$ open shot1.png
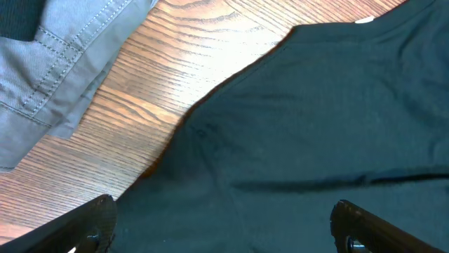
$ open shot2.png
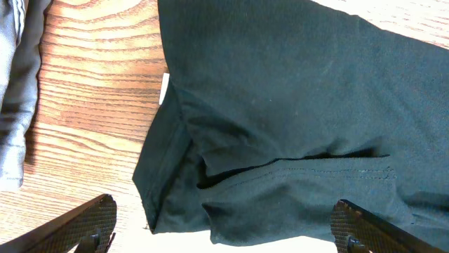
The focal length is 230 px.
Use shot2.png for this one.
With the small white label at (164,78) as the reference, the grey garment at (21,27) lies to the left in the picture.
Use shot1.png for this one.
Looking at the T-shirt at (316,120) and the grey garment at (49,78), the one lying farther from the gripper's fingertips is the T-shirt.
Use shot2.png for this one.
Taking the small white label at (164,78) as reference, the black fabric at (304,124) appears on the right side in the photo.
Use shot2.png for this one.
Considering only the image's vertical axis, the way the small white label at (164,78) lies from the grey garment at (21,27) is down.
